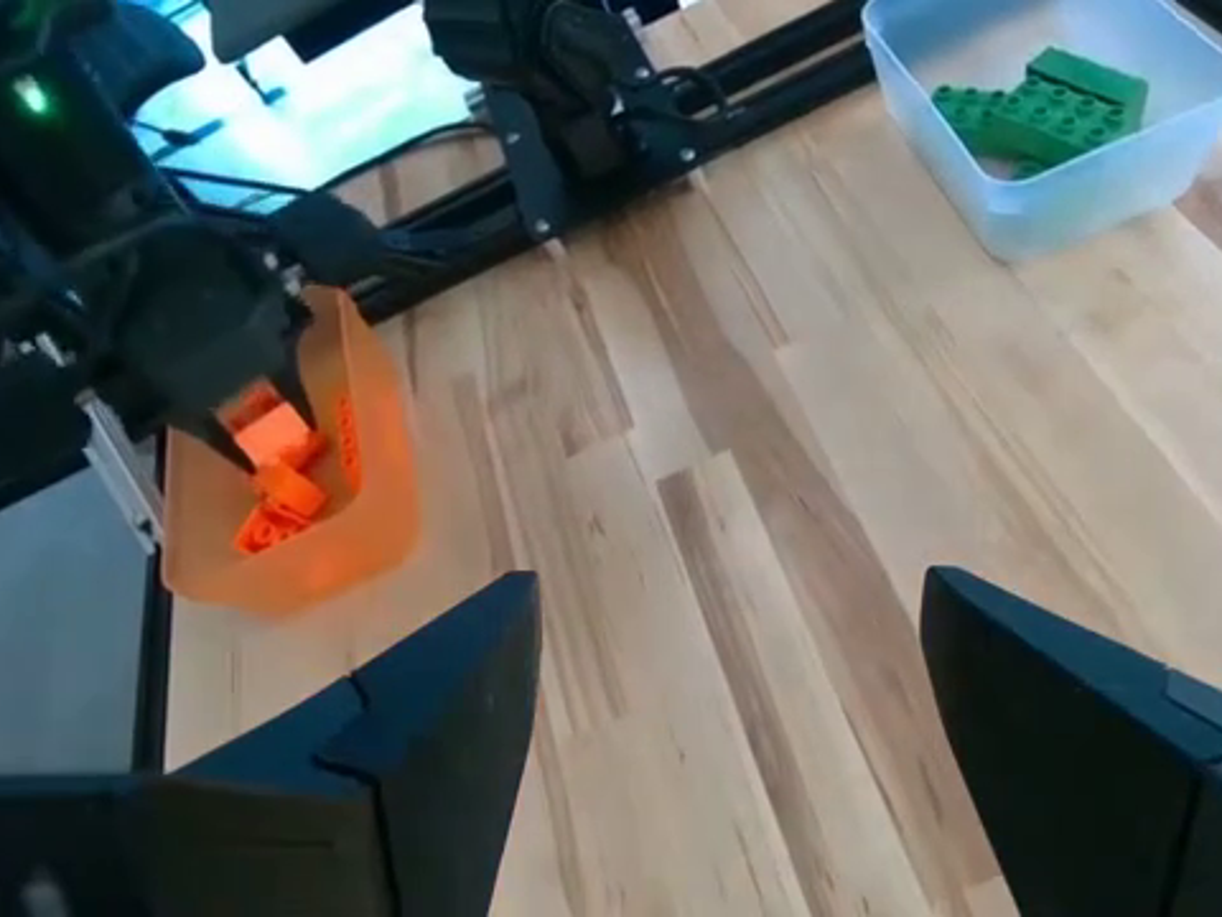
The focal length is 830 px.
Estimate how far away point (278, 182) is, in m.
0.725
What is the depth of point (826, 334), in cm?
46.5
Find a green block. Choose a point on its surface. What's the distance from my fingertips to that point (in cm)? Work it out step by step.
Where the fingertips would meet: pixel (741, 601), depth ≈ 10.9 cm
Green block: pixel (1062, 67), depth ≈ 46.5 cm
Ahead = object depth - fingertip depth = 46.5 - 10.9 = 35.6 cm
Right of the fingertips ≈ 21.7 cm
Down from the fingertips ≈ -24.2 cm
Distance = √(ahead² + right² + down²) = √(35.6² + 21.7² + (-24.2)²) = 48.2 cm
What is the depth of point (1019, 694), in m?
0.081
